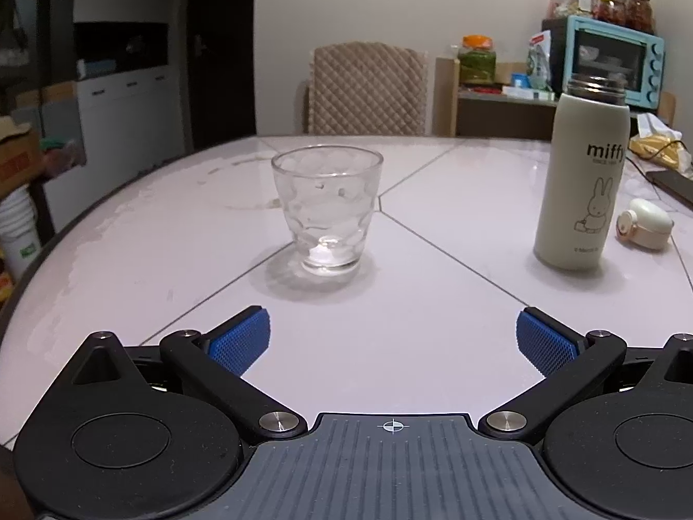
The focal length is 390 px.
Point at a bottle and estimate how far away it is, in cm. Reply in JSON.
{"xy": [591, 127], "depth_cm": 26.7}
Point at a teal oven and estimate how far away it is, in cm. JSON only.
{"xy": [585, 45], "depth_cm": 116.2}
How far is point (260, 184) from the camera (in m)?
0.497
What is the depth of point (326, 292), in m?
0.284
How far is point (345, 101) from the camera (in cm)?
135.3
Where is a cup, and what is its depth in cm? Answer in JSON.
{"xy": [326, 185], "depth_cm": 26.1}
